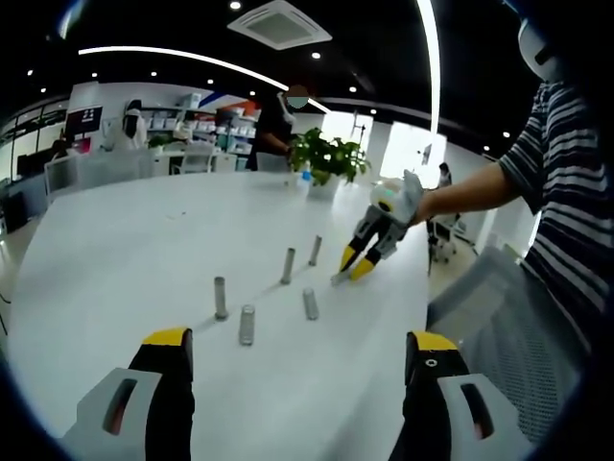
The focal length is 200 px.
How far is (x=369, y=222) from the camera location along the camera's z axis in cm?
34.5

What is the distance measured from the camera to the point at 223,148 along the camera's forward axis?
360.5cm

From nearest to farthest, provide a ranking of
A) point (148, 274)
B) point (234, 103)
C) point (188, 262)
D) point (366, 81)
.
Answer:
point (148, 274) → point (188, 262) → point (366, 81) → point (234, 103)

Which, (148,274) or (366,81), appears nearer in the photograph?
(148,274)

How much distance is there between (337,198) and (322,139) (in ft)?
0.999

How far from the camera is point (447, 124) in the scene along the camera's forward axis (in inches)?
124.84

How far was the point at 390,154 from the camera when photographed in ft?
14.484

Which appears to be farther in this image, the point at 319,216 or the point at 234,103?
the point at 234,103

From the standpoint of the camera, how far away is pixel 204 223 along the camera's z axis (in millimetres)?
444

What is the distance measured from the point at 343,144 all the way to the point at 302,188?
330 millimetres

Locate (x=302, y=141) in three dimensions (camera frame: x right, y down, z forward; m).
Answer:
(-0.007, -0.471, 0.920)

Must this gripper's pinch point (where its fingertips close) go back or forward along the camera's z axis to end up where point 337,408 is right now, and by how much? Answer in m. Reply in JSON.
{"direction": "forward", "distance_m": 0.023}

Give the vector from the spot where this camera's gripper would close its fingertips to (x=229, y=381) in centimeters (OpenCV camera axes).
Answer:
(-7.3, 7.6, 3.0)

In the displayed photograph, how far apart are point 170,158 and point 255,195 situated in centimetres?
234.9

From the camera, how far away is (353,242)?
1.137 feet

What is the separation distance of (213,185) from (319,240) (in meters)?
0.651

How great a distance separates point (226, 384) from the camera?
142 millimetres

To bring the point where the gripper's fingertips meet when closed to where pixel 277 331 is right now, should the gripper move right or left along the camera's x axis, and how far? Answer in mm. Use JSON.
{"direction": "left", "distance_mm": 35}

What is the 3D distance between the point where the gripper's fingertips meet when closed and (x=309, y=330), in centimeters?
12.7

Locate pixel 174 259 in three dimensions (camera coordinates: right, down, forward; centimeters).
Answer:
(-21.9, 3.7, 29.2)

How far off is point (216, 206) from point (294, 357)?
1.663 feet

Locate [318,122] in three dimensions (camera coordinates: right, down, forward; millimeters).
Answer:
(421, -3285, 5126)

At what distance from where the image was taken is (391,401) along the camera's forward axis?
144 millimetres

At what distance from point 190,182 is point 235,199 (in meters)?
0.323

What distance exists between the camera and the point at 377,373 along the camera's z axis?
0.593 ft

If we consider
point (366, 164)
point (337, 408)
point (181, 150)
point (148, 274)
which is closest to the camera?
point (337, 408)

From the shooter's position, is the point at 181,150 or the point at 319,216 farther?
the point at 181,150
